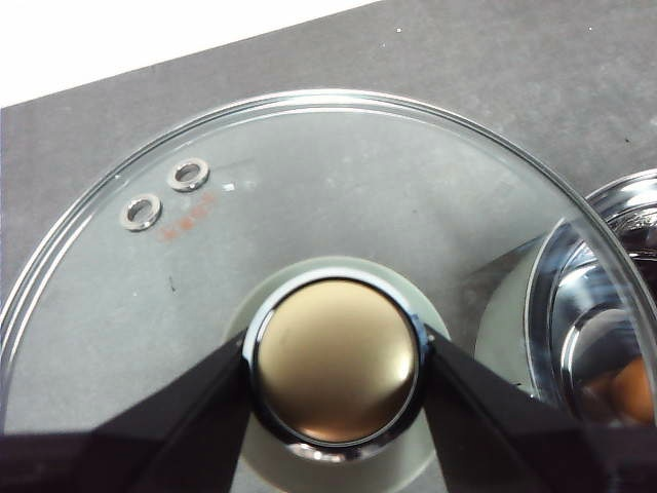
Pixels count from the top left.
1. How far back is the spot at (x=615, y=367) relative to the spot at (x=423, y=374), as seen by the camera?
About 21.9cm further away.
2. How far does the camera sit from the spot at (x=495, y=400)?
Maybe 8.8cm.
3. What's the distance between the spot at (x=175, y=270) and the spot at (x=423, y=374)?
The distance is about 37.9cm.
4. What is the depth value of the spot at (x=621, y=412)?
It's 31.1cm away.
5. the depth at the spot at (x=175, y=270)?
I'd estimate 44.8cm.
